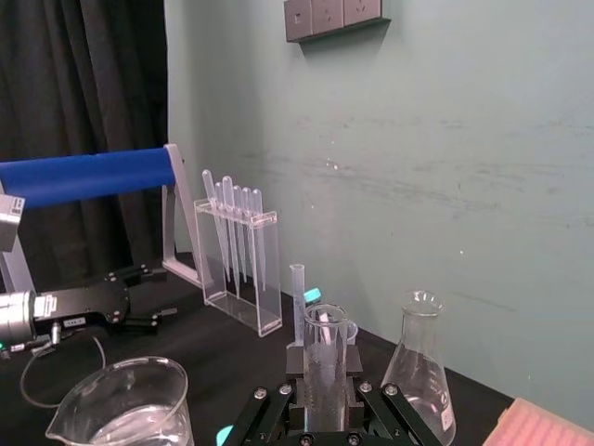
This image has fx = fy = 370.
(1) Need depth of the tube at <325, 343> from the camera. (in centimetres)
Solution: It's about 14.1 cm away.
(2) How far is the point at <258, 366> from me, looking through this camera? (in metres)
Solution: 0.494 m, roughly.
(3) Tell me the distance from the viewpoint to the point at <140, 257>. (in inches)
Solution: The depth is 39.1 in.
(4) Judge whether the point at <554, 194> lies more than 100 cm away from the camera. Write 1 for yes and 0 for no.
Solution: 0
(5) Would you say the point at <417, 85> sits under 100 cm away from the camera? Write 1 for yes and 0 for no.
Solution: 1
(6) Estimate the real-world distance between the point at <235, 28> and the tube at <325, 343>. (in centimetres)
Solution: About 109.7 cm, straight-line.
